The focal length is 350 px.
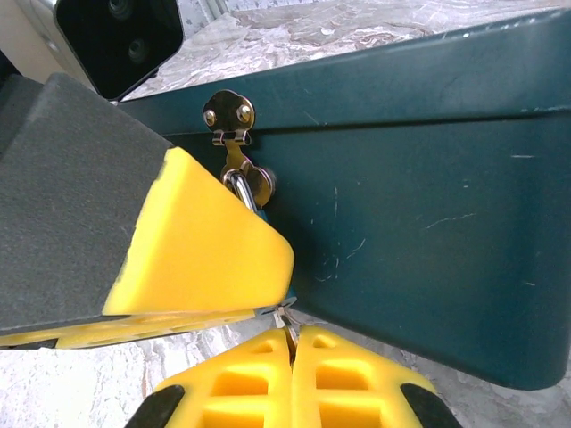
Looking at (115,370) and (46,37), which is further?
(115,370)

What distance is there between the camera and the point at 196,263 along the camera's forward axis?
0.07 meters

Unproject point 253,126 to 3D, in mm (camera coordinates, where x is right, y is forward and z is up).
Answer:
(-9, 99, 25)

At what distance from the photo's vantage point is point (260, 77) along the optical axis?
94mm

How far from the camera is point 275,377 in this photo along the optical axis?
0.220 feet

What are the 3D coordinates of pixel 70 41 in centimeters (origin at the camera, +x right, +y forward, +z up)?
(-6.7, 10.7, 5.4)

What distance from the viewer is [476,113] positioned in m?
0.06

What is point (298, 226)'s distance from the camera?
10.2 cm

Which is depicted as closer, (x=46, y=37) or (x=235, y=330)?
(x=46, y=37)

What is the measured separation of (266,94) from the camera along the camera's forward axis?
0.305ft

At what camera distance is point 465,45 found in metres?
0.06

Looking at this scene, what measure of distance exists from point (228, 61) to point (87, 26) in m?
0.43

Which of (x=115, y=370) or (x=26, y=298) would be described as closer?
(x=26, y=298)

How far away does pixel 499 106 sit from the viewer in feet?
0.20

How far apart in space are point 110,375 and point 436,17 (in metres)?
0.45

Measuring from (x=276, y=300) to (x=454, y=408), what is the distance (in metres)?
0.11

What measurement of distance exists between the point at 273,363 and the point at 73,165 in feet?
0.19
